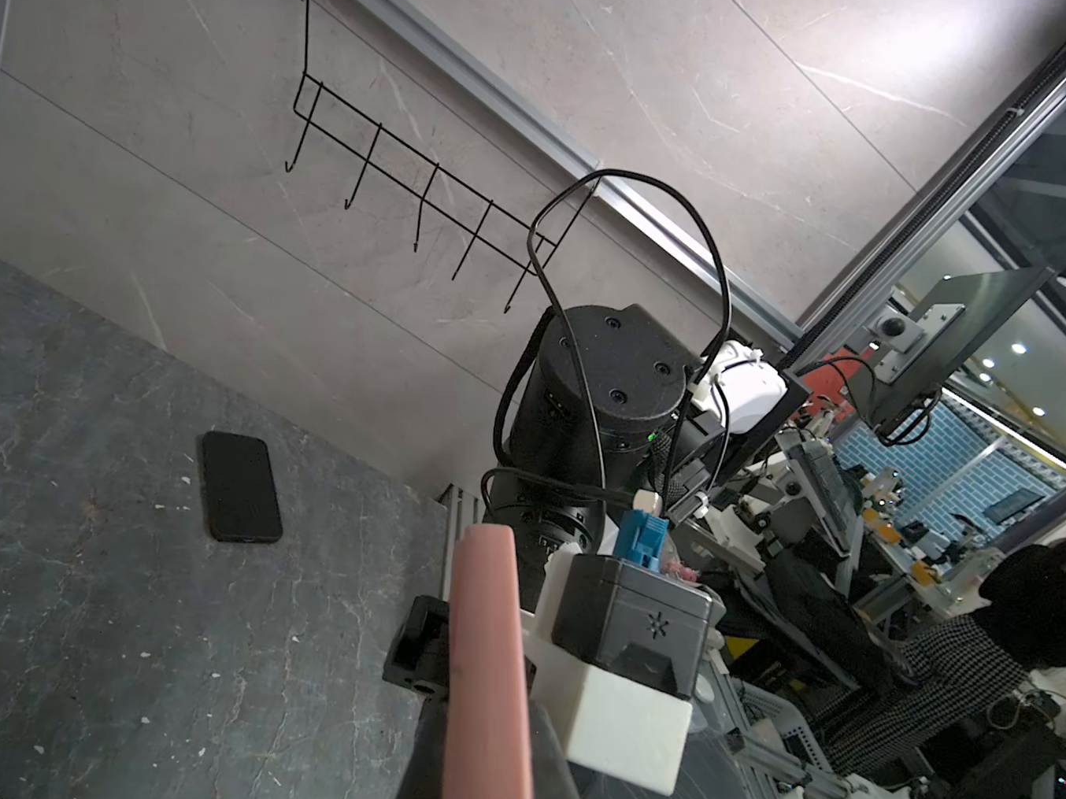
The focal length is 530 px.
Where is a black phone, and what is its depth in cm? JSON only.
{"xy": [238, 488], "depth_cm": 60.0}
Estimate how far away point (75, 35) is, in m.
0.594
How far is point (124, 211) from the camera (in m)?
0.683
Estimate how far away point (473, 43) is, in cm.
59.2
